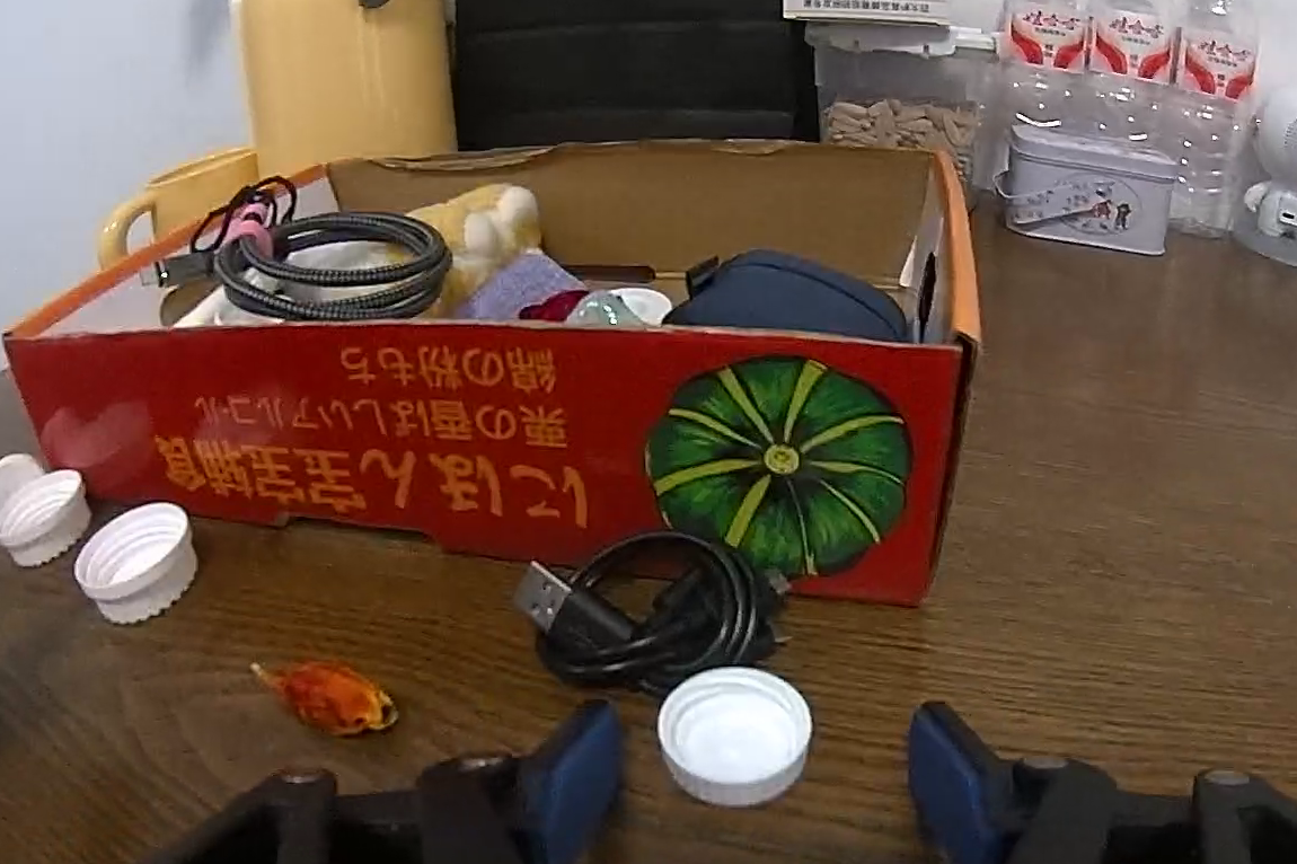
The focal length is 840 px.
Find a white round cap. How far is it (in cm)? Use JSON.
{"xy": [737, 732], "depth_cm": 16.0}
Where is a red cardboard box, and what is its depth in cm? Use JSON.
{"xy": [548, 441], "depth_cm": 18.9}
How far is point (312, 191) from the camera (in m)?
0.372
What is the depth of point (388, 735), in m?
0.168
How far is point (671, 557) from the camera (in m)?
0.199
